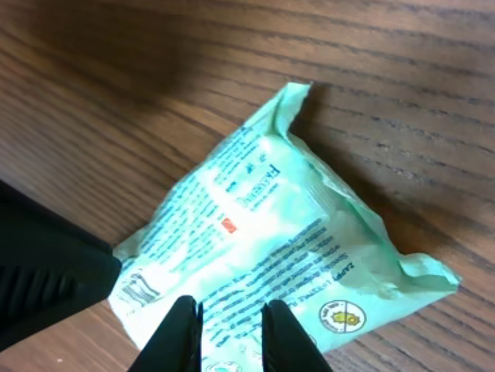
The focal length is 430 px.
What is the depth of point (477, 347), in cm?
13.1
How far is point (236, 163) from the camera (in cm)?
13.2
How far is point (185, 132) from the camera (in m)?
0.170
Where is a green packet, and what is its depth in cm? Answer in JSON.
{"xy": [262, 233], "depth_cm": 12.8}
